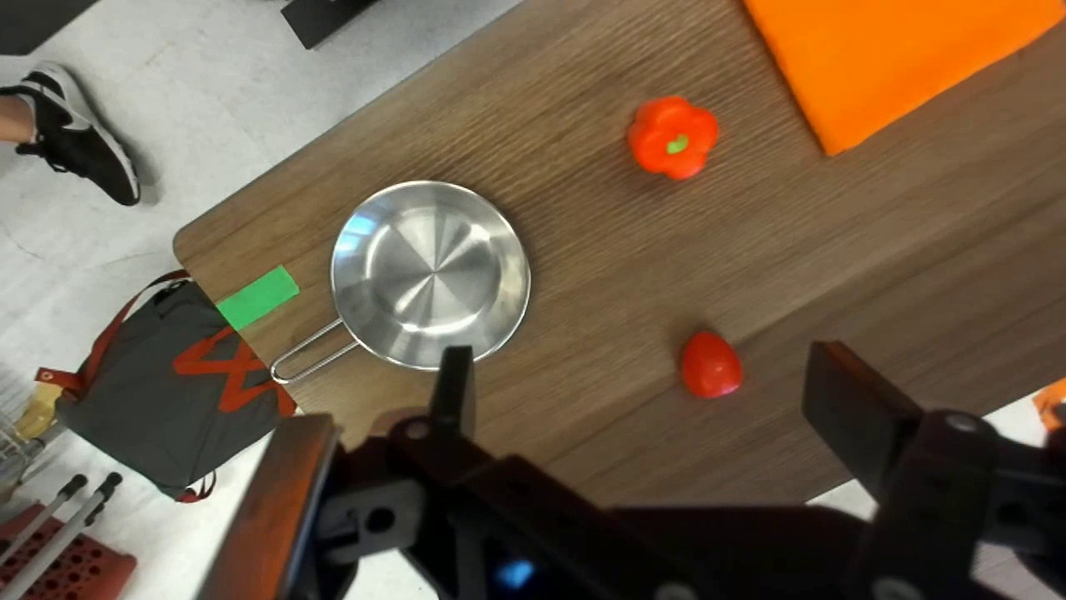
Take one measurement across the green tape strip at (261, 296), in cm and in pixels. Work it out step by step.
Physical size ≈ 5.9 cm
Edges: (226, 318), (292, 278)
Size in the image = √((292 − 226)² + (318 − 278)²) = 77 px
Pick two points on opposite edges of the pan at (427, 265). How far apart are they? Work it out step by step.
Physical size ≈ 12.9 cm
Edges: (388, 187), (404, 366)
Size in the image = √((404 − 388)² + (366 − 187)²) = 180 px
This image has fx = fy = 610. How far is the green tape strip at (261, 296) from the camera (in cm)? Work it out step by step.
Depth = focal length × physical size / size in the image = 610 × 5.9 / 77 = 46.7 cm
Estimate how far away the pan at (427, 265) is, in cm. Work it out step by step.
Depth = focal length × physical size / size in the image = 610 × 12.9 / 180 = 43.7 cm
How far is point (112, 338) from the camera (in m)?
1.040
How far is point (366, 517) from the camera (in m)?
0.111
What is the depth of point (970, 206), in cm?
43.3
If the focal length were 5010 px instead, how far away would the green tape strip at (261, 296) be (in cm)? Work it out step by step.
Depth = focal length × physical size / size in the image = 5010 × 5.9 / 77 = 383.9 cm
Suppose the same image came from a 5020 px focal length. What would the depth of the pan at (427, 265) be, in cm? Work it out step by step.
Depth = focal length × physical size / size in the image = 5020 × 12.9 / 180 = 359.8 cm
